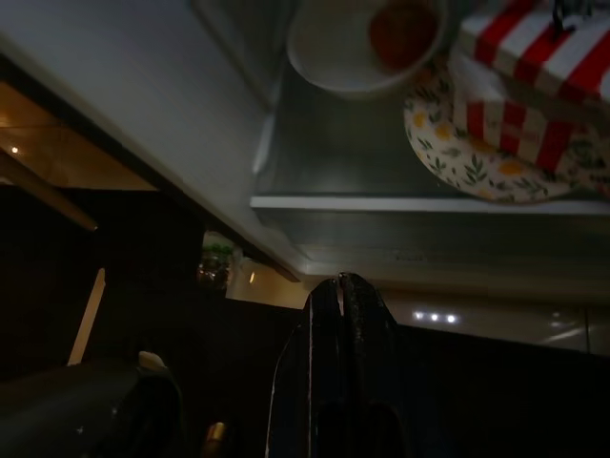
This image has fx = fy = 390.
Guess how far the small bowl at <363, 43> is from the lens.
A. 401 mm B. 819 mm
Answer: A.
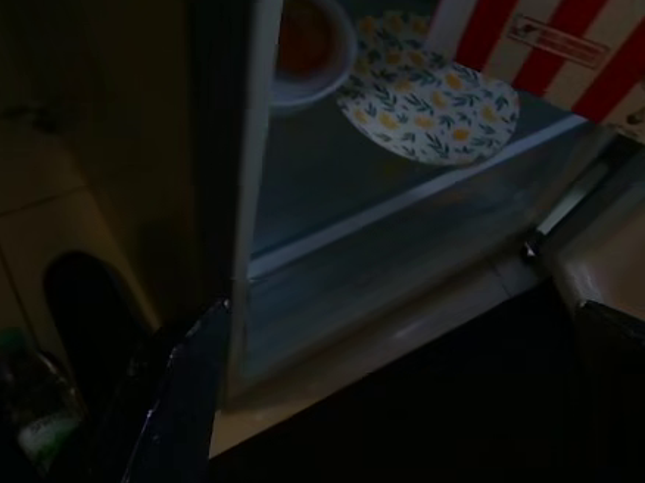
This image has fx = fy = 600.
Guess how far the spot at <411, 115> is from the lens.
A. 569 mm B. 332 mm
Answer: A.
